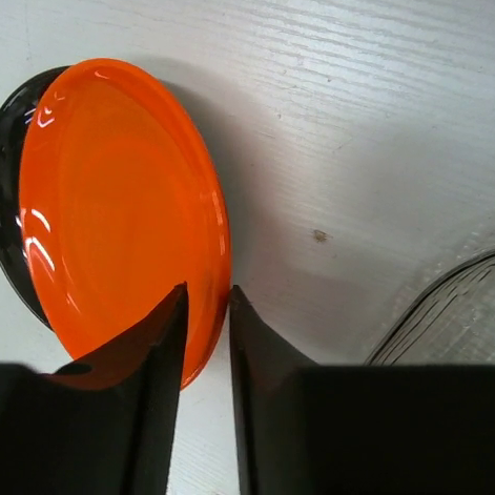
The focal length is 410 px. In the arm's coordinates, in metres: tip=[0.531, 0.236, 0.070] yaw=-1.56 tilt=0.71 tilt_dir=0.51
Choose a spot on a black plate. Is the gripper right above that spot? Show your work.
Black plate: at (1, 156)
Spot straight below the gripper: (229, 276)
Error right in the image ≈ -0.130 m
Error up in the image ≈ 0.045 m
Image right, in the arm's axes = (cos(yaw), sin(yaw)) = (cos(-1.56), sin(-1.56)) = (0.011, -1.000)
Image up, in the arm's axes = (-sin(yaw), cos(yaw)) = (1.000, 0.011)
Move = error right * image right + error up * image up = -0.130 * (0.011, -1.000) + 0.045 * (1.000, 0.011) = (0.044, 0.130) m
Target = tip + move = (0.531, 0.236) + (0.044, 0.130) = (0.575, 0.366) m
Length of the move = sqrt(0.044^2 + 0.130^2) = 0.137 m
Lined up (within 0.02 m)? 0.137 >= 0.02, so no
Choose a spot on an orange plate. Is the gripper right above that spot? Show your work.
Orange plate: at (123, 213)
Spot straight below the gripper: (229, 276)
Error right in the image ≈ -0.065 m
Error up in the image ≈ 0.018 m
Image right, in the arm's axes = (cos(yaw), sin(yaw)) = (cos(-1.56), sin(-1.56)) = (0.011, -1.000)
Image up, in the arm's axes = (-sin(yaw), cos(yaw)) = (1.000, 0.011)
Move = error right * image right + error up * image up = -0.065 * (0.011, -1.000) + 0.018 * (1.000, 0.011) = (0.017, 0.065) m
Target = tip + move = (0.531, 0.236) + (0.017, 0.065) = (0.548, 0.301) m
Length of the move = sqrt(0.017^2 + 0.065^2) = 0.067 m
Lined up (within 0.02 m)? 0.067 >= 0.02, so no
